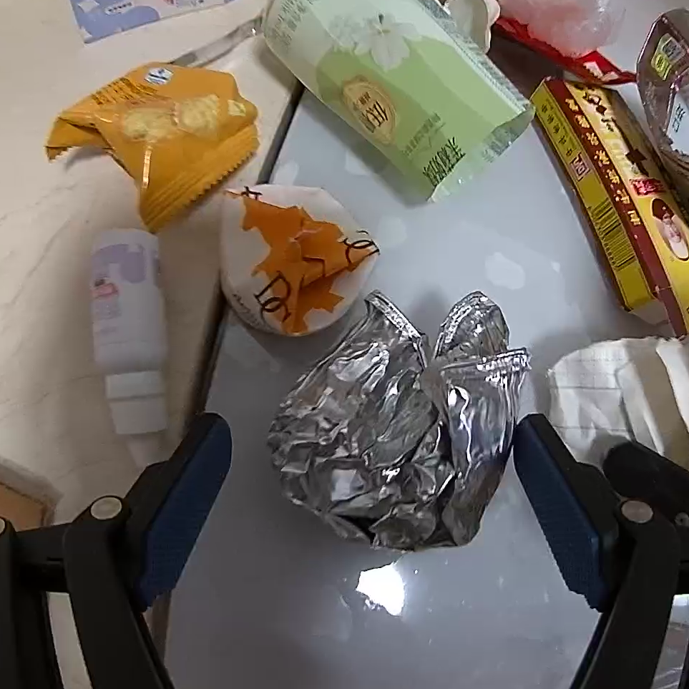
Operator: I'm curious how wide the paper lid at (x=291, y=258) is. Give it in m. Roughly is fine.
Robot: 0.05 m
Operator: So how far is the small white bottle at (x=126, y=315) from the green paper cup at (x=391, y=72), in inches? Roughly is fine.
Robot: 4 in
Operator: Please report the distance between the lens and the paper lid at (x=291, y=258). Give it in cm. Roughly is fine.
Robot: 13 cm
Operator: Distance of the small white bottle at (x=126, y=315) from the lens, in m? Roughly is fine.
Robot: 0.12 m
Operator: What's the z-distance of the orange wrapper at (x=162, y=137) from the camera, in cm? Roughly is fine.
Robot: 12 cm
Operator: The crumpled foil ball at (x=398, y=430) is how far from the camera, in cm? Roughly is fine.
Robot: 11 cm
